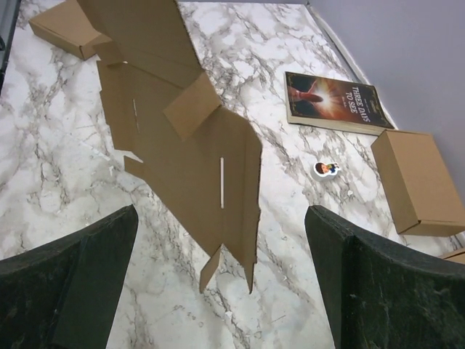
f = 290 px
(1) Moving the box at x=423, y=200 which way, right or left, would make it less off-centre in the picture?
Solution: left
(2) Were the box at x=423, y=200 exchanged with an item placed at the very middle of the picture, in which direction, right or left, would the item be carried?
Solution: right
